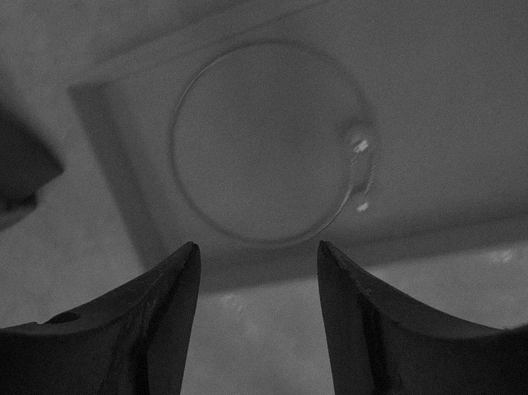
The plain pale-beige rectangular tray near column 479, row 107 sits 16 cm from the camera.
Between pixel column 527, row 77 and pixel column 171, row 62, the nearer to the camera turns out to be pixel column 527, row 77.
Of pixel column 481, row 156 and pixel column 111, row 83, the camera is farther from pixel column 111, row 83.
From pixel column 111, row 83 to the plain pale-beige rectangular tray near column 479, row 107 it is 19 cm.
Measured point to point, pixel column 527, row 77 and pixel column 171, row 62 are 17 cm apart.
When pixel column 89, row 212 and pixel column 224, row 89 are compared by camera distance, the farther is pixel column 89, row 212.
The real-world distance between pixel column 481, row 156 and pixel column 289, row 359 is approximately 17 cm.
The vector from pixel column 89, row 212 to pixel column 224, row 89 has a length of 13 cm.
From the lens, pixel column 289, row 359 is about 24 cm away.
